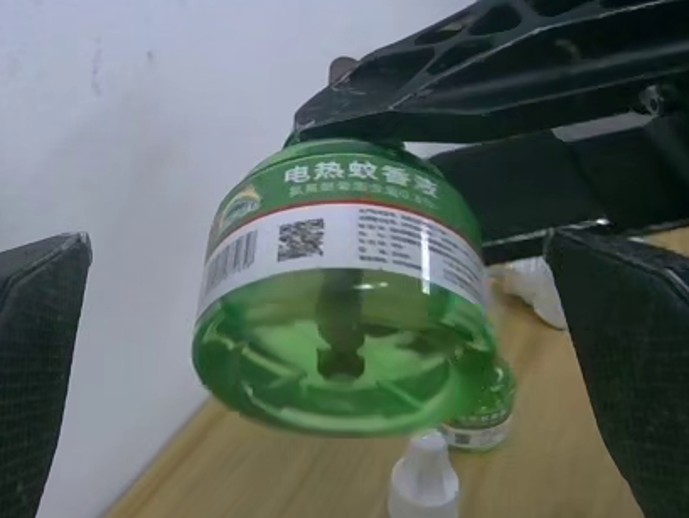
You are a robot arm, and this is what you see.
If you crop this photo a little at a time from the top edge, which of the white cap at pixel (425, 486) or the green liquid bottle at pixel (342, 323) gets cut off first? The green liquid bottle
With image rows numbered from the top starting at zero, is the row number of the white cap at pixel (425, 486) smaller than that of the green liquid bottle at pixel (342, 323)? No
